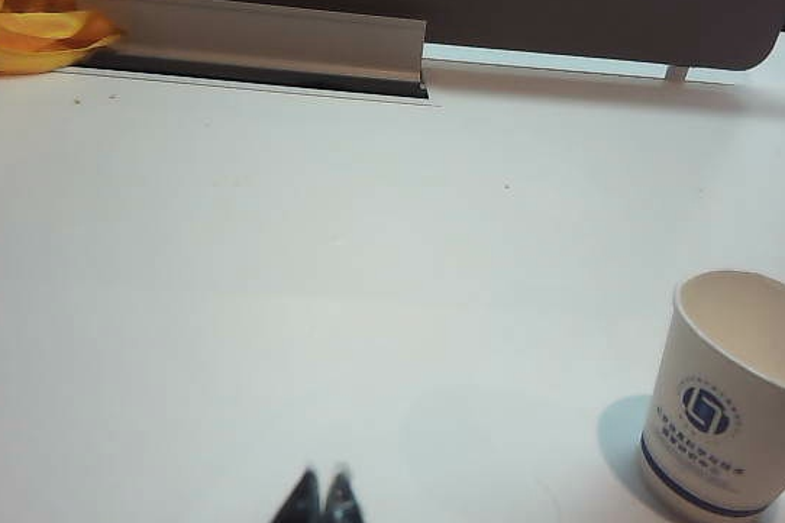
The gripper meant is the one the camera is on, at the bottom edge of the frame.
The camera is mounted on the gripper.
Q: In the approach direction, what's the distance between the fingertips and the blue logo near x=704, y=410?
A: About 4.6 inches
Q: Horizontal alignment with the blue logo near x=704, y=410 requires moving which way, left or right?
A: Right
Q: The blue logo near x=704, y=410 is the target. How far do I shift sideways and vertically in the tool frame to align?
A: Right by 4.9 inches / down by 3.7 inches
